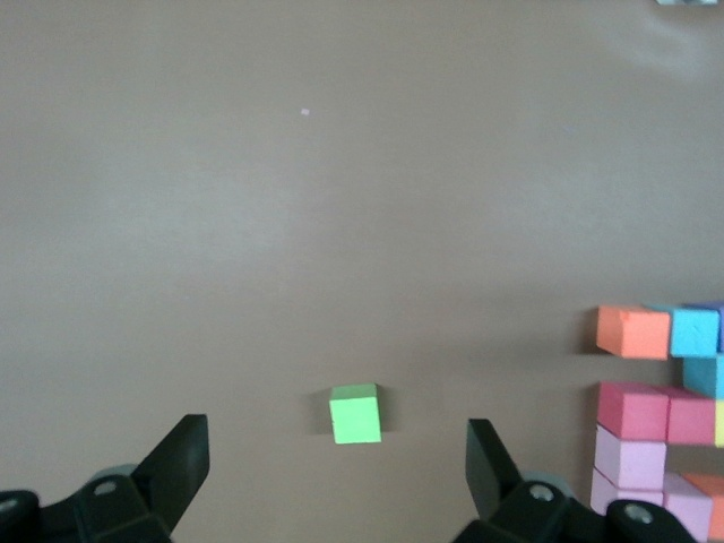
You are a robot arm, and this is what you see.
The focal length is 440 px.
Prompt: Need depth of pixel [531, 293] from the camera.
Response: 62.0 centimeters

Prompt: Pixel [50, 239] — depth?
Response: 60.7 centimeters

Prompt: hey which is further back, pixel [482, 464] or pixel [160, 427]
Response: pixel [160, 427]

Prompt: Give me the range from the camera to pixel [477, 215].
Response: 61.2 centimeters

